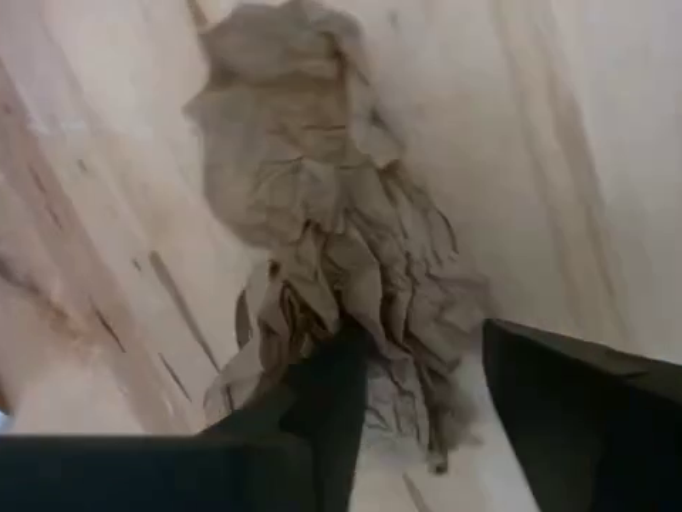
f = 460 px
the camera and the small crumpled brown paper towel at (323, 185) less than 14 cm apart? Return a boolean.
true
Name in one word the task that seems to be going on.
Grasping
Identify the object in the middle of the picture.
It is a crumpled piece of brown paper.
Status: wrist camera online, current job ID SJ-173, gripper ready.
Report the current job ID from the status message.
The current job ID is SJ-173.
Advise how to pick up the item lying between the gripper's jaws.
Pinch a raised fold gently.
